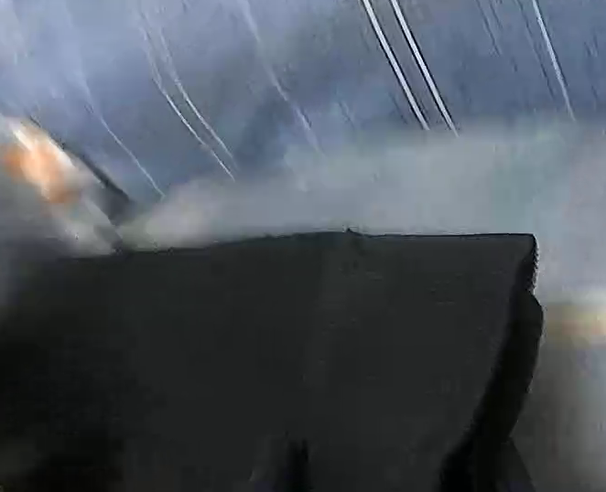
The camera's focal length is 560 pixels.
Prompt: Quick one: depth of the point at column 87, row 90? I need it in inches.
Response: 16.1 in

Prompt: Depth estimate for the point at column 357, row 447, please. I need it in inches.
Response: 4.1 in

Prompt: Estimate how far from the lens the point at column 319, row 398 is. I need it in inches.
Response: 4.6 in

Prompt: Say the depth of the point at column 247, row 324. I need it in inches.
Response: 5.4 in

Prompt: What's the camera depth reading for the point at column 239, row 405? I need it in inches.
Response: 4.9 in

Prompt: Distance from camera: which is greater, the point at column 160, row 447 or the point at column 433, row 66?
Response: The point at column 433, row 66

